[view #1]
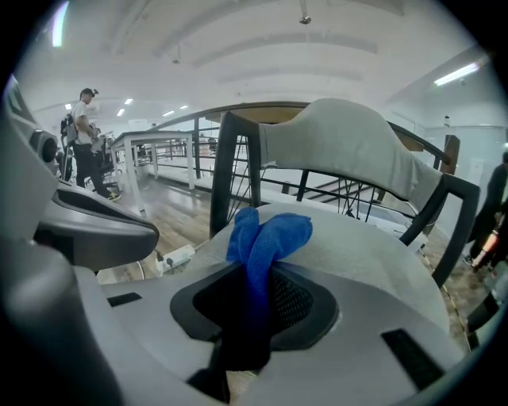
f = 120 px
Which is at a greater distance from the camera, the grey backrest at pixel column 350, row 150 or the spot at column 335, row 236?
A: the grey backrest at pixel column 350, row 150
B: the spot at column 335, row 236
A
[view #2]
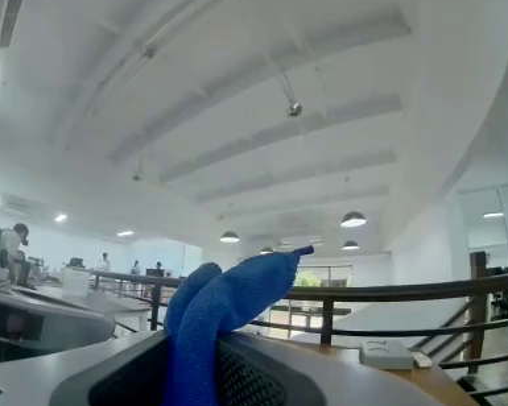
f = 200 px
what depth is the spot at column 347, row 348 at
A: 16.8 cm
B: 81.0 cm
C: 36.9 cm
B
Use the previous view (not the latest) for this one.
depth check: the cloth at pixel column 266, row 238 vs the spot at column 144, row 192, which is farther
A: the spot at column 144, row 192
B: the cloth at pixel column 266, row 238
A
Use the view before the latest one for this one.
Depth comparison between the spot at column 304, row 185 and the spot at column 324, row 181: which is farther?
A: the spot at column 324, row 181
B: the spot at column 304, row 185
A
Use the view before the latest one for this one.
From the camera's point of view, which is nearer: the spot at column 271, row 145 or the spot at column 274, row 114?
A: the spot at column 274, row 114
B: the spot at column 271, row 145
B
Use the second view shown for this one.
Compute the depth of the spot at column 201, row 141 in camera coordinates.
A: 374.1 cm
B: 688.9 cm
A
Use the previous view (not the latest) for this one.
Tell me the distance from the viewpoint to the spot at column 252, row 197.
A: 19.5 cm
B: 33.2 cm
B
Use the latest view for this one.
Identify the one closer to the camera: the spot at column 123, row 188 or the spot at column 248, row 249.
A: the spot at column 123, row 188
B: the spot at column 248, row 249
A
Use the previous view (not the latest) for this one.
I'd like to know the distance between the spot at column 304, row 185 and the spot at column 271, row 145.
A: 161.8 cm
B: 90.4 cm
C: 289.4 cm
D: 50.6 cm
B
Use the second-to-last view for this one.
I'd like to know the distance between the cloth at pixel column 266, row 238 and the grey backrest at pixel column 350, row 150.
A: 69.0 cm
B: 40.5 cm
B
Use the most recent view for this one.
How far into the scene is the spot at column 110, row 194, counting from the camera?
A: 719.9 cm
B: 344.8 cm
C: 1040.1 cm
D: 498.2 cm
B
